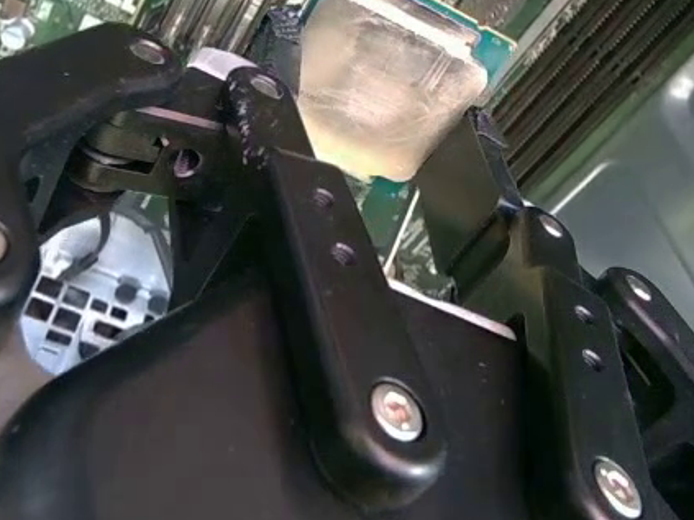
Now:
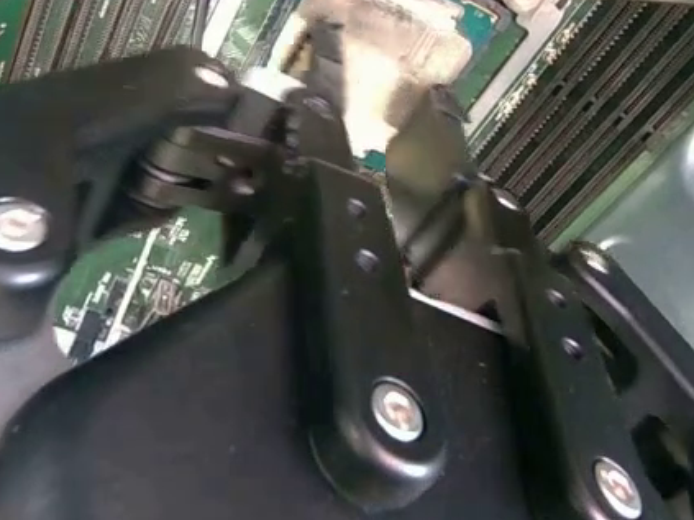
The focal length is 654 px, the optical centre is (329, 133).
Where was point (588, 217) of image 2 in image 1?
[590, 144]
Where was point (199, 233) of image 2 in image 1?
hidden
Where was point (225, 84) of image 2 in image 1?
moved
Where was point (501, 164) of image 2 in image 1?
[525, 99]
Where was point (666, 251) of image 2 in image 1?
[647, 167]
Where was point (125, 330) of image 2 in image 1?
hidden
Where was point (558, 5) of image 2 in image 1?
out of view
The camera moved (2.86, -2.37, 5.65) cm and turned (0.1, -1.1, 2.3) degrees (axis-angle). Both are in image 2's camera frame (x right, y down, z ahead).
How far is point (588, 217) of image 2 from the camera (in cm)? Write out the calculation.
In image 1: (590, 144)
Lens distortion: small
Without the rotation = (590, 144) rotated by (-0.1, 1.1, -2.3) degrees = (605, 134)
Disparity in y = 134 − 217 = -83 px
Pixels from centre = 134 − 133 = 1 px
Depth = (focal length × move down − pixels from centre × move ahead) / disparity = (654 × (-2.37) − 1 × 5.65) / (-83) = (-1549.98 − 5.65) / (-83) = -1555.63 / (-83) = 18.7 cm
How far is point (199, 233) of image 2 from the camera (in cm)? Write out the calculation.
In image 1: hidden, so can't triangulate
Depth ≈ 20.1 cm
